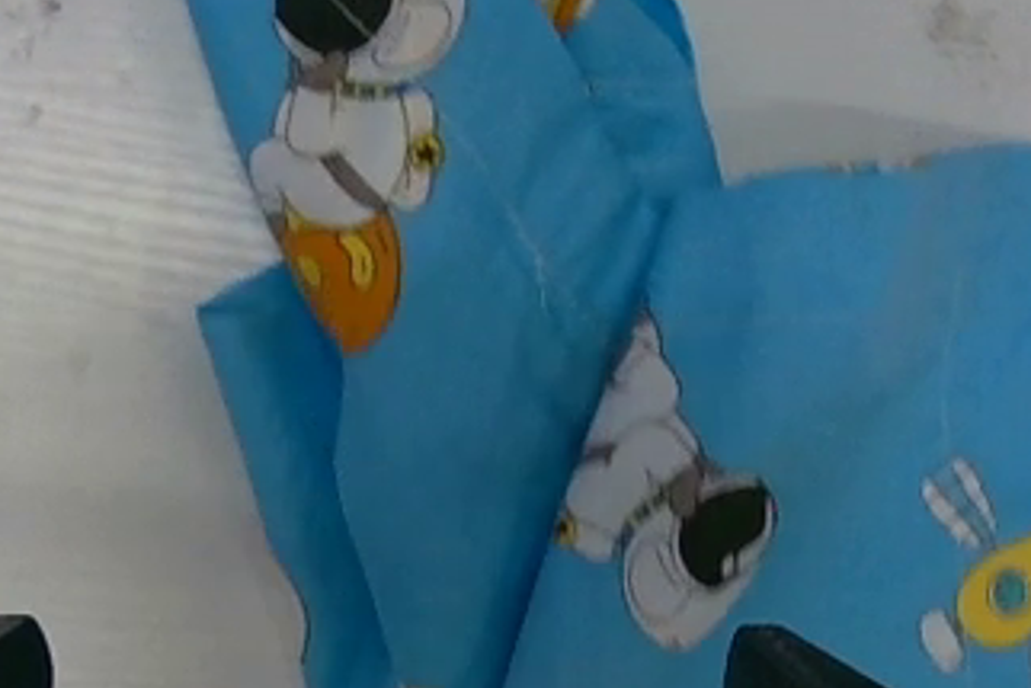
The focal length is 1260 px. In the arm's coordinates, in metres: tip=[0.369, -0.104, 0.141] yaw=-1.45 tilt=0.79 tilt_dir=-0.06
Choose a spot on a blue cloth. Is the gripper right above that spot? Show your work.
Blue cloth: at (584, 404)
Spot straight below the gripper: (311, 530)
Error right in the image ≈ 0.054 m
Error up in the image ≈ 0.027 m
Image right, in the arm's axes = (cos(yaw), sin(yaw)) = (cos(-1.45), sin(-1.45)) = (0.121, -0.993)
Image up, in the arm's axes = (-sin(yaw), cos(yaw)) = (0.993, 0.121)
Move = error right · image right + error up · image up = 0.054 · (0.121, -0.993) + 0.027 · (0.993, 0.121) = (0.033, -0.050) m
Goal = tip + move = (0.369, -0.104) + (0.033, -0.050) = (0.402, -0.154) m
Length of the move = √(0.033² + (-0.050)²) = 0.060 m
Lined up (within 0.02 m)? 0.060 ≥ 0.02, so no
